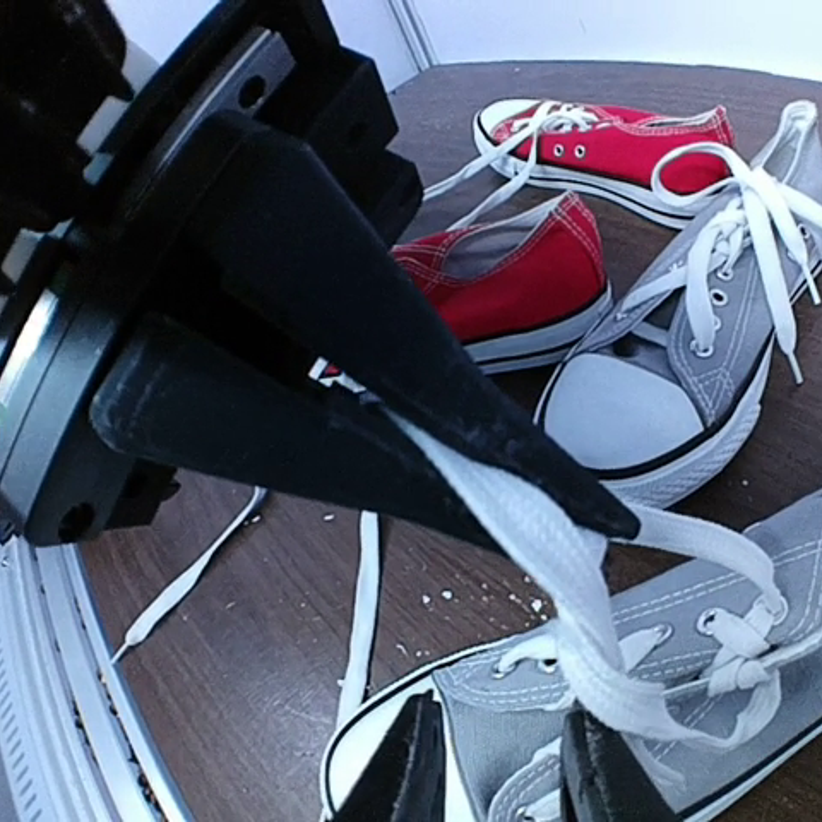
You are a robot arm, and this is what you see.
In the image from the wrist camera, what shift lines the gripper up on the red sneaker at (519, 286)? Roughly is fine. -> 0.01 m right, 0.03 m up
The gripper tips — how far from the grey shoe at (759, 655)? Roughly is fine. -> roughly 0.08 m
The red sneaker at (519, 286): how far in front of the fingers, along the direction the hand points? Roughly is fine. -> roughly 0.22 m
